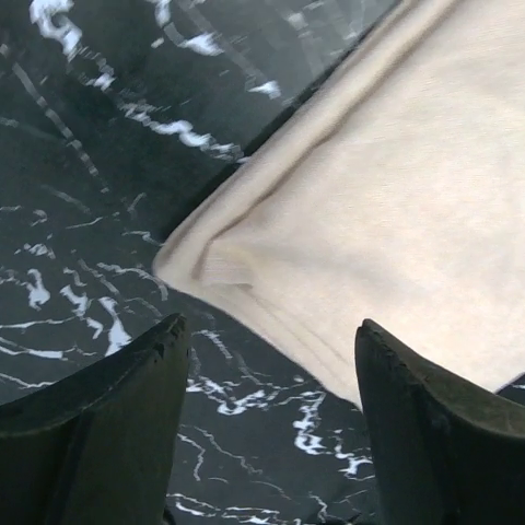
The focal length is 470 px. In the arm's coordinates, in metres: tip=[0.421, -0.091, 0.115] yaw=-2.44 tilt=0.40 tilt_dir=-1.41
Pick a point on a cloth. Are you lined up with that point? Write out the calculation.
Cloth: at (475, 202)
Where the gripper would land: (228, 199)
Offset right in the picture ≈ 0.138 m
Offset up in the picture ≈ -0.012 m
Picture right, in the arm's axes = (cos(yaw), sin(yaw)) = (cos(-2.44), sin(-2.44)) = (-0.764, -0.645)
Picture up, in the arm's axes = (-sin(yaw), cos(yaw)) = (0.645, -0.764)
Move = offset right × picture right + offset up × picture up = 0.138 × (-0.764, -0.645) + (-0.012) × (0.645, -0.764) = (-0.113, -0.080) m
Target = tip + move = (0.421, -0.091) + (-0.113, -0.080) = (0.308, -0.171) m
Length of the move = √((-0.113)² + (-0.080)²) = 0.138 m
Lined up (within 0.02 m)? 0.138 ≥ 0.02, so no
